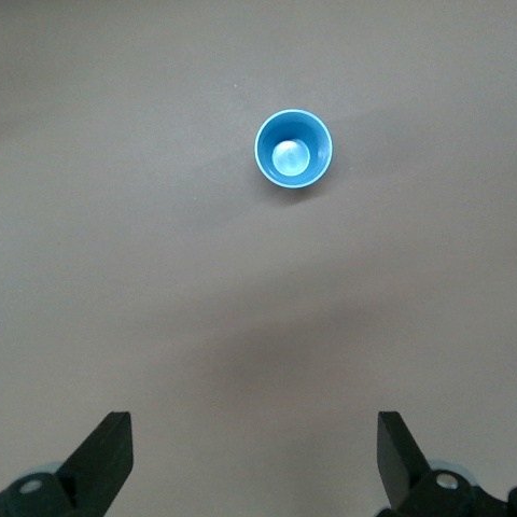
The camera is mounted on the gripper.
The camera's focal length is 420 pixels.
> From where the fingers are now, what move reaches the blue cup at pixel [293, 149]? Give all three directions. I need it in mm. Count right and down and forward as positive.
[24, -172, 372]
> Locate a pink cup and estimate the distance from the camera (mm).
Can't see any pink cup.
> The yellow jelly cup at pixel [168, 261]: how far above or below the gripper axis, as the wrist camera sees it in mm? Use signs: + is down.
Not in view.
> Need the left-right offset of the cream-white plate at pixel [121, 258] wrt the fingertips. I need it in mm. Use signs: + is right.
Cream-white plate not found.
